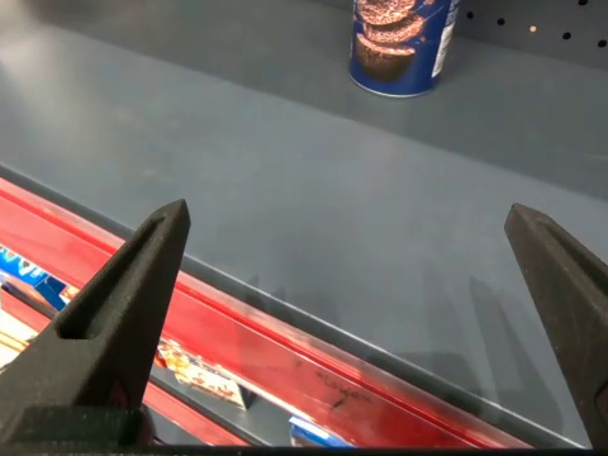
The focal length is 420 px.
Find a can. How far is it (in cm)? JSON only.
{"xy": [403, 27], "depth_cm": 25.6}
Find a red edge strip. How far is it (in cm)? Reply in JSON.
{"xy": [299, 371], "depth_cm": 18.4}
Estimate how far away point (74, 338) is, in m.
0.075
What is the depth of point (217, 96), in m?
0.276
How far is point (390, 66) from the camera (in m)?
0.276
